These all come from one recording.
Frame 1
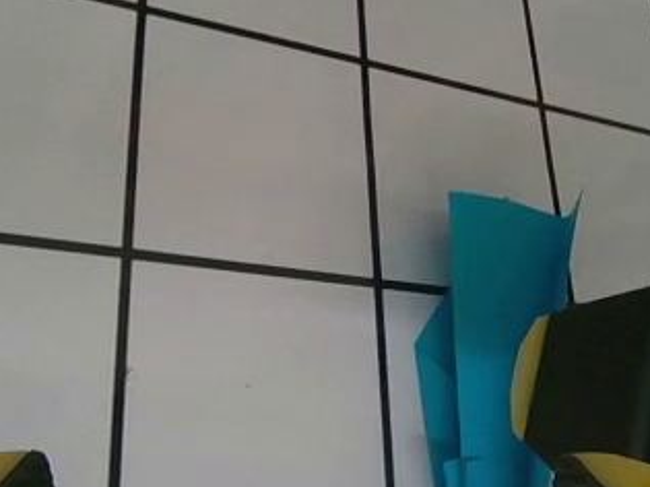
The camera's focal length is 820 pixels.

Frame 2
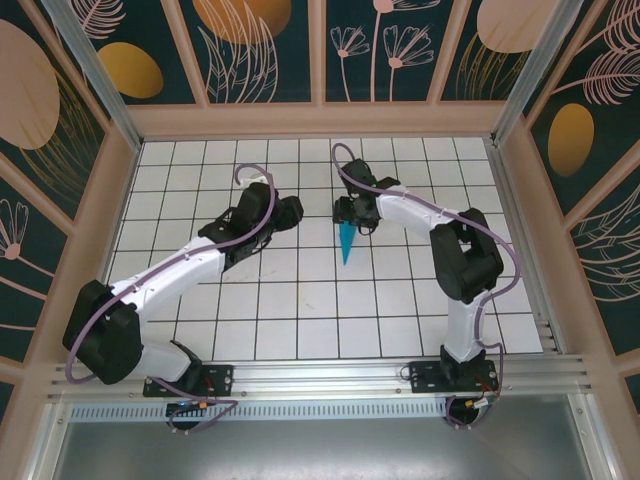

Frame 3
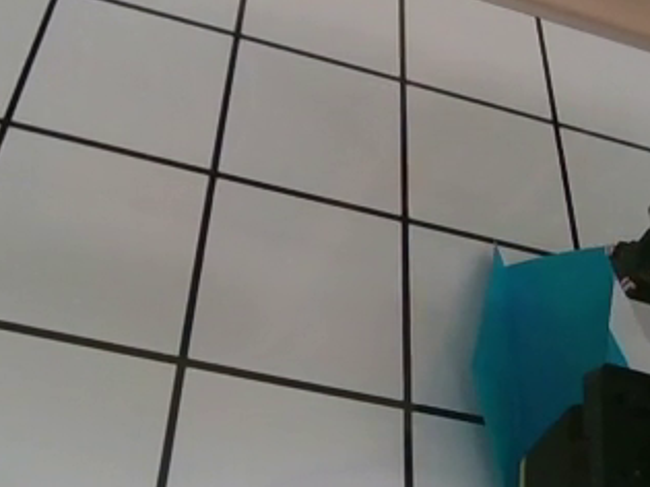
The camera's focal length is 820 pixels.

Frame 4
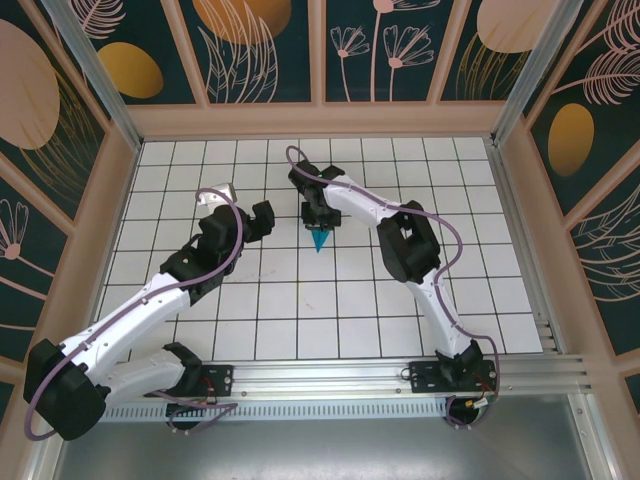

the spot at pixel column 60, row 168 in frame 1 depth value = 27.6 centimetres
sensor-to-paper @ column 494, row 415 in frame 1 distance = 31.3 centimetres
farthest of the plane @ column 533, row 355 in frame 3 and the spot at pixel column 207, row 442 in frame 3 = the plane @ column 533, row 355 in frame 3
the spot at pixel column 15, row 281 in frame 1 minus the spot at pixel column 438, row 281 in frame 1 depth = -7.9 centimetres
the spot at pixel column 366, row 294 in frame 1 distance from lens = 31.9 centimetres
